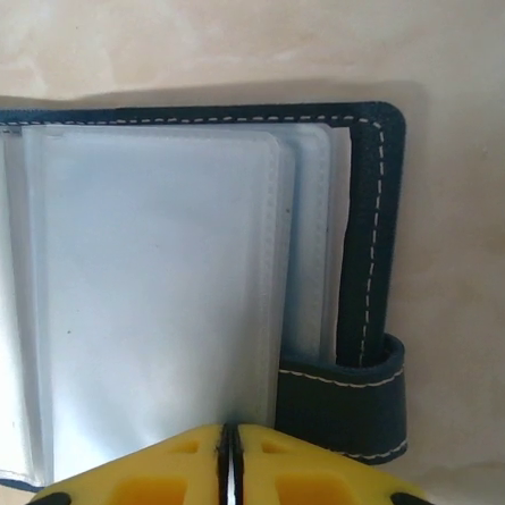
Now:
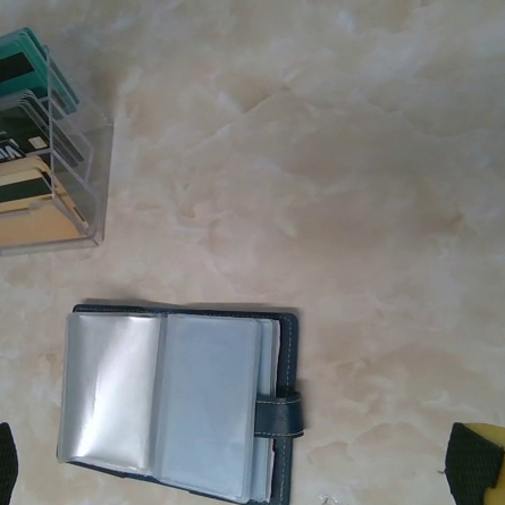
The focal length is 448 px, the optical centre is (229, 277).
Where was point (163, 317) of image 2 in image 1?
[13, 134]
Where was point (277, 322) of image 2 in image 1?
[343, 134]
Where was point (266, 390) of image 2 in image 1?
[308, 342]
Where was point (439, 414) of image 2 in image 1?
out of view
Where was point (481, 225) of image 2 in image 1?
out of view
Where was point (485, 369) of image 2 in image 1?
out of view
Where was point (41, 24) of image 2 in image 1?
out of view
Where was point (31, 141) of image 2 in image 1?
out of view
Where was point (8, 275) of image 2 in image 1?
out of view
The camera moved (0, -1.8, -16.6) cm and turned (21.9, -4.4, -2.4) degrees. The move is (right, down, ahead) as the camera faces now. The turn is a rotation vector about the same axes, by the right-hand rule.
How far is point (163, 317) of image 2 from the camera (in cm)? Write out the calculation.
In image 1: (13, 134)
Lens distortion: small
With the camera's turn undone = (13, 134) rotated by (-21.9, 4.4, 2.4) degrees = (65, 304)
Parallax in x = 65 - 163 = -98 px
Pixels from centre = 65 - 229 = -164 px
Depth = (focal length * move right - pixels from centre * move ahead) / parallax = (448 * 0 - (-164) * (-16.6)) / (-98) = (0 - 2722.4) / (-98) = -2722.4 / (-98) = 27.8 cm
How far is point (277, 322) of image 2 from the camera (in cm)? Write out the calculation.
In image 1: (343, 134)
Lens distortion: small
With the camera's turn undone = (343, 134) rotated by (-21.9, 4.4, 2.4) degrees = (377, 314)
Parallax in x = 377 - 277 = 100 px
Pixels from centre = 377 - 229 = 148 px
Depth = (focal length * move right - pixels from centre * move ahead) / parallax = (448 * 0 - 148 * (-16.6)) / 100 = (0 - (-2456.8)) / 100 = 2456.8 / 100 = 24.6 cm
